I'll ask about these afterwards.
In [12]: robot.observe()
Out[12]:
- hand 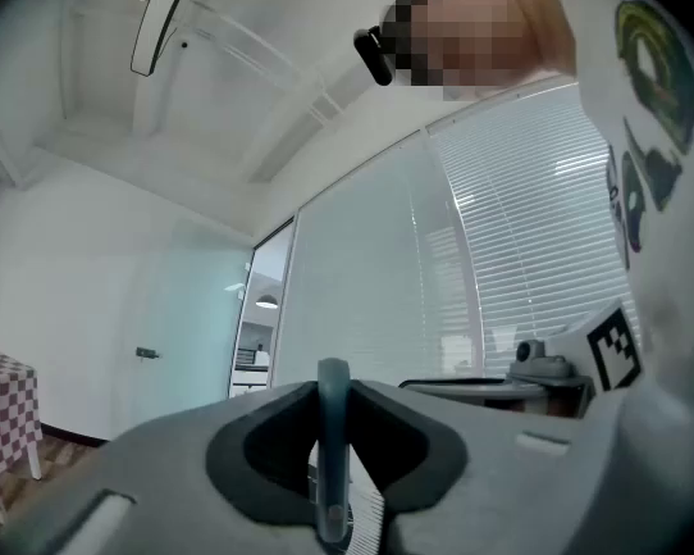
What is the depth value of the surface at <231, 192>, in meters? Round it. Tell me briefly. Looks like 2.2 m.
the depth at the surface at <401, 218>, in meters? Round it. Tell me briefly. Around 0.9 m.
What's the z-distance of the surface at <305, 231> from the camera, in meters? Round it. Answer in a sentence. I'd estimate 1.4 m.
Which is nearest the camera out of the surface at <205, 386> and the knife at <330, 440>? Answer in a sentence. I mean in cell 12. I'd say the knife at <330, 440>.
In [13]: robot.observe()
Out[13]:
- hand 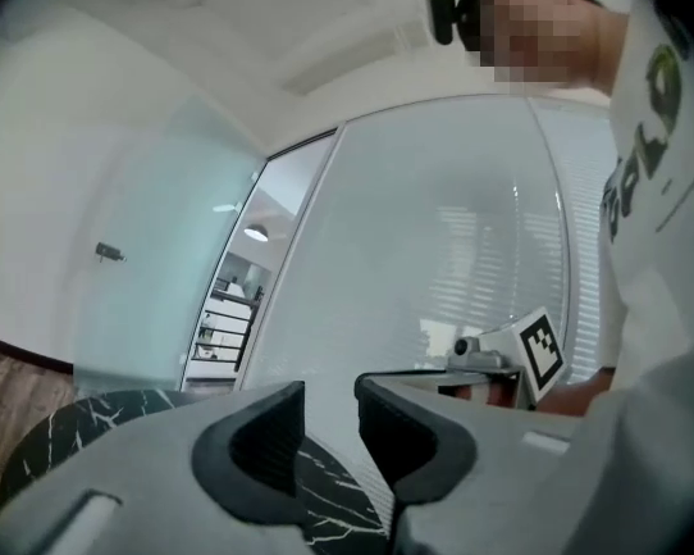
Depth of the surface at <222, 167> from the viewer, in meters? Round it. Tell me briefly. Close to 1.4 m.
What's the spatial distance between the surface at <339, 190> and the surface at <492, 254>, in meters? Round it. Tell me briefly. roughly 0.7 m
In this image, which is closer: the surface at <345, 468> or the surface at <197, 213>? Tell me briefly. The surface at <345, 468>, I think.
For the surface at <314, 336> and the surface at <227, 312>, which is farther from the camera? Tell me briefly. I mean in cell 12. Looks like the surface at <227, 312>.
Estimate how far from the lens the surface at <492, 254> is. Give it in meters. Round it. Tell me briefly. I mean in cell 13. About 0.5 m from the camera.
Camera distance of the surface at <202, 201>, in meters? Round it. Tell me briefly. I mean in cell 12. Somewhere near 1.9 m.
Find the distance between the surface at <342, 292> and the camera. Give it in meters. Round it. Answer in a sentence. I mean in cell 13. I'd say 0.7 m.
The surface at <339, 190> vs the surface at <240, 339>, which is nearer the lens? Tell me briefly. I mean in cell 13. Looks like the surface at <339, 190>.
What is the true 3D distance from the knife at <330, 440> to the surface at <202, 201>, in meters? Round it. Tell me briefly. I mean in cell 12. roughly 2.7 m
